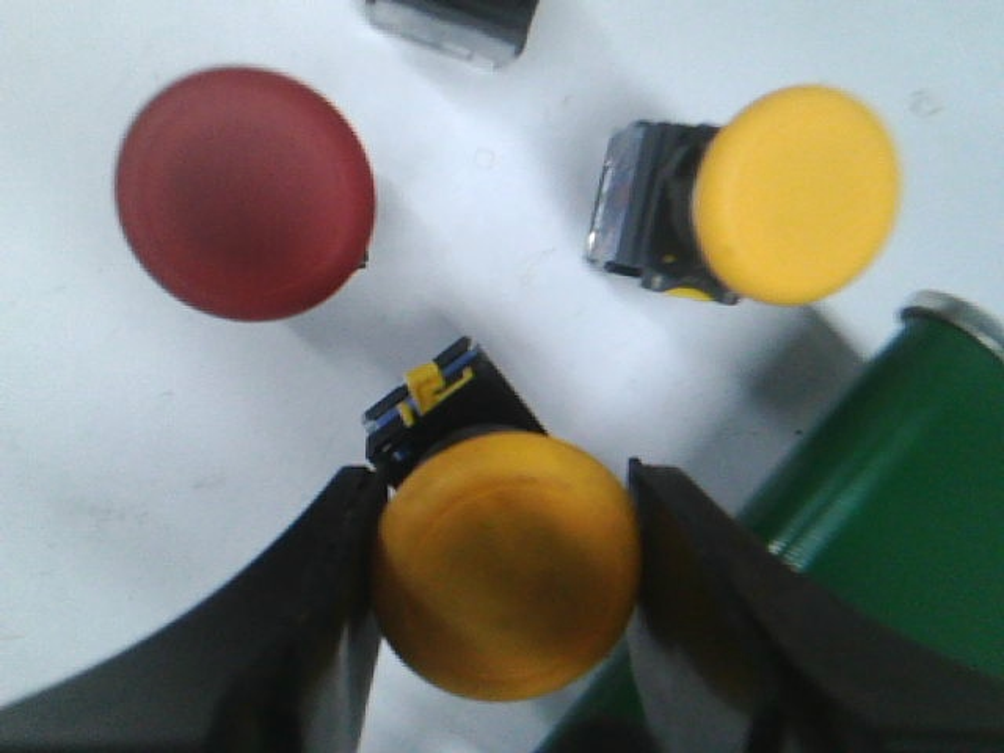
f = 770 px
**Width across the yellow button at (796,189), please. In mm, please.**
37

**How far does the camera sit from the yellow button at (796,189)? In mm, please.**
135

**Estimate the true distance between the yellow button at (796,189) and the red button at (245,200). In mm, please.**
92

